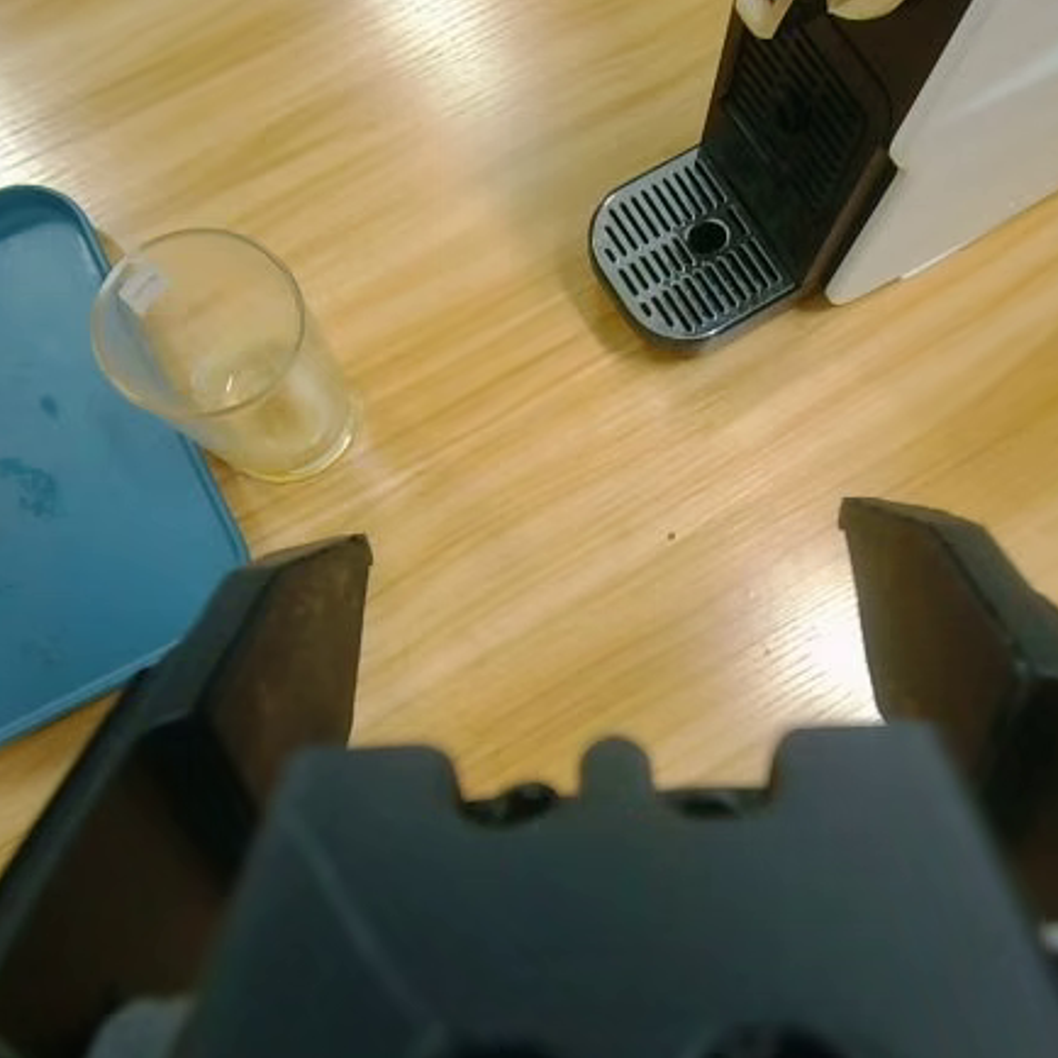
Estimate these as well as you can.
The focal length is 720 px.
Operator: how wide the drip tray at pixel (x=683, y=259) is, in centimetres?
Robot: about 7.2 cm
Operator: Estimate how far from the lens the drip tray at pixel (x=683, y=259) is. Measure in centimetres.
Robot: about 33.4 cm
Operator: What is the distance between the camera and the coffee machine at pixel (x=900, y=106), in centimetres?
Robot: about 23.1 cm
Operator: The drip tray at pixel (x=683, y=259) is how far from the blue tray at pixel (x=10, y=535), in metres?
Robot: about 0.327 m
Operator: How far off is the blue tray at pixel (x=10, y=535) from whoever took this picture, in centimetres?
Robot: about 31.9 cm
